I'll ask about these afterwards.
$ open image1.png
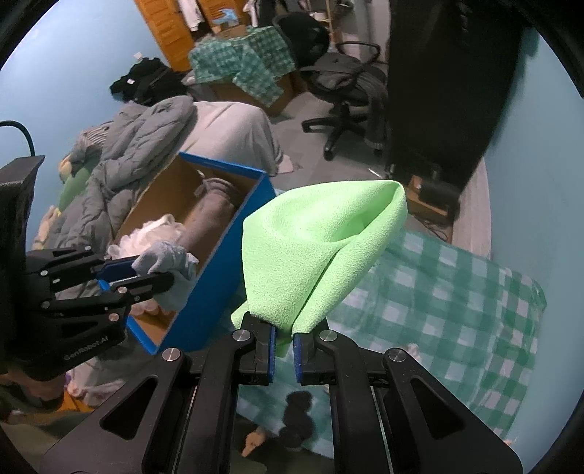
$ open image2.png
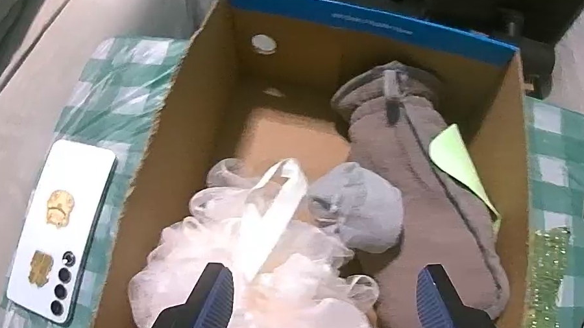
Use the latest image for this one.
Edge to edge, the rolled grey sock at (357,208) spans 63 millimetres.
